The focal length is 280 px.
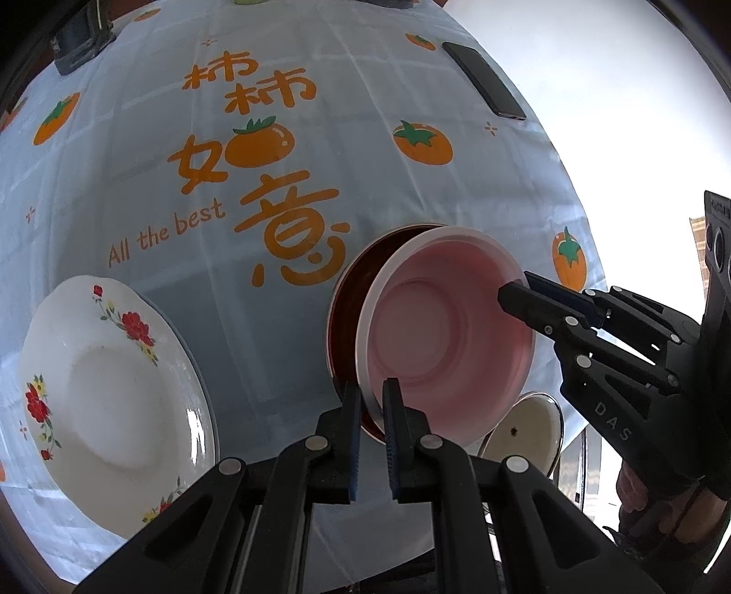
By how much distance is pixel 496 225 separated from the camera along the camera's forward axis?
0.790 ft

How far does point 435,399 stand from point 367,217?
137 millimetres

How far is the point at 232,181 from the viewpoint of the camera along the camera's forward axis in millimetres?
173

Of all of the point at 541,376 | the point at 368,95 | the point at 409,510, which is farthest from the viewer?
the point at 541,376

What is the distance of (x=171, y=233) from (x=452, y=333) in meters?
0.211

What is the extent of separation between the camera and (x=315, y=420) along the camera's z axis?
17.9 cm

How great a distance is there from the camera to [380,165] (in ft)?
0.685

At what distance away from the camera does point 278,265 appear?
0.588 ft

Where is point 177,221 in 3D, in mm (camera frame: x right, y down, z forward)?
(-136, -66, 159)

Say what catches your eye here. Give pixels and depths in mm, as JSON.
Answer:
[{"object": "dark red-brown bowl", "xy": [350, 293], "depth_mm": 138}]

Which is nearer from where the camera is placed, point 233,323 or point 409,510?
point 233,323

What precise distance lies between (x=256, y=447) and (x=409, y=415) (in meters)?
0.127

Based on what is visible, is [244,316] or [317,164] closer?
[244,316]

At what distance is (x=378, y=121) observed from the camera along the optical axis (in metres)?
0.213

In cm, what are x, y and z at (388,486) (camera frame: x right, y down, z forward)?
(1.5, 13.4, 18.9)

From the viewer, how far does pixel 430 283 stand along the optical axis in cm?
17.6

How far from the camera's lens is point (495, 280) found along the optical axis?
15.4cm

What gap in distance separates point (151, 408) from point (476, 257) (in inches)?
8.72
